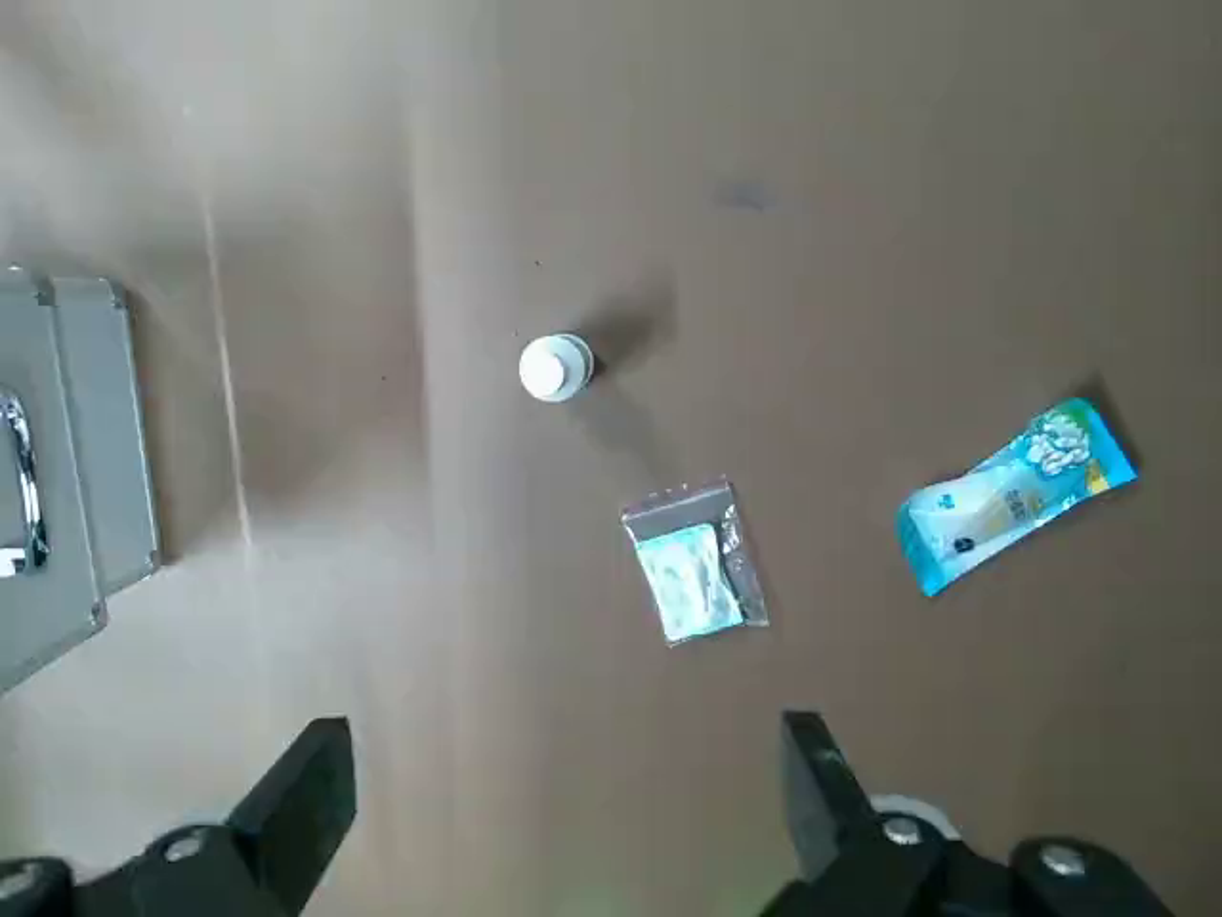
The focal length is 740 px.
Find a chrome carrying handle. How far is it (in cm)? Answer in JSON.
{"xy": [20, 558], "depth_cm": 49.1}
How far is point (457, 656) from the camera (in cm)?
63.8
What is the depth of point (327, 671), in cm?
65.3
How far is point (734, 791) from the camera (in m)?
0.638
